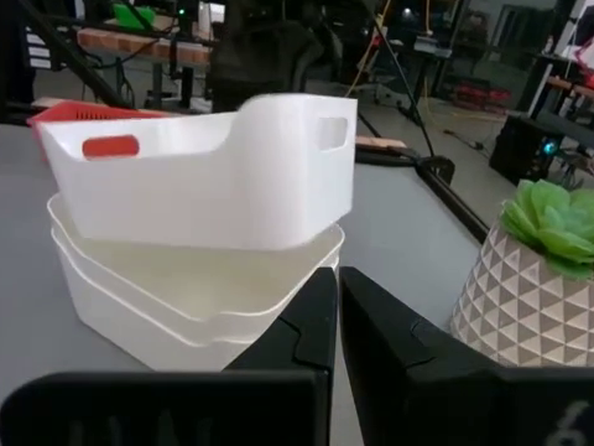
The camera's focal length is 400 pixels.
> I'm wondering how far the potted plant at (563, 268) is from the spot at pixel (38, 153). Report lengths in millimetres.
647 millimetres.
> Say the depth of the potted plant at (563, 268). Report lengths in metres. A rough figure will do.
0.27 metres.
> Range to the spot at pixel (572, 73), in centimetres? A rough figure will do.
319 centimetres.
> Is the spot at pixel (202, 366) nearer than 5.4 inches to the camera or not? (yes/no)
No.
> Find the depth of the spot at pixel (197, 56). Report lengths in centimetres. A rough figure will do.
153 centimetres.
